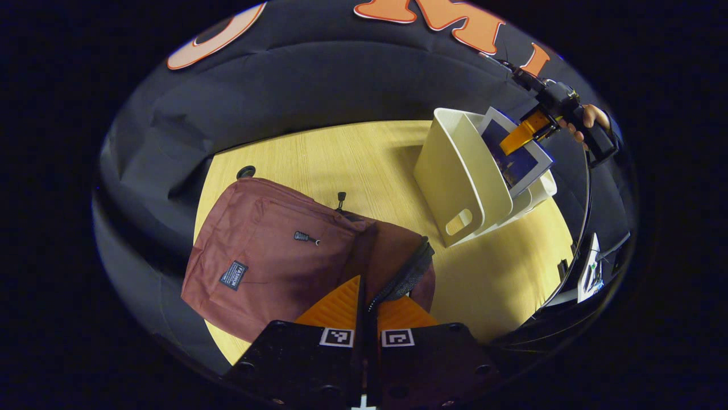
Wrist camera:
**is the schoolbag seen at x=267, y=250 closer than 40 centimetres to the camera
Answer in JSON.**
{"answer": true}

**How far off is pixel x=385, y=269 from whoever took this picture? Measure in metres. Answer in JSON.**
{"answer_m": 0.132}

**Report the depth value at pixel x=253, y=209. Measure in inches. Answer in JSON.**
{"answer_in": 9.7}

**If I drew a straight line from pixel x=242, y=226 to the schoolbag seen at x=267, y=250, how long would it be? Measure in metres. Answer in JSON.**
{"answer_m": 0.059}

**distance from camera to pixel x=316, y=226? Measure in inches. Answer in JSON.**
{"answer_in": 11.1}

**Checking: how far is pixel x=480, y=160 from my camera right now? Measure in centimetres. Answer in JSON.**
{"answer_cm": 30.1}

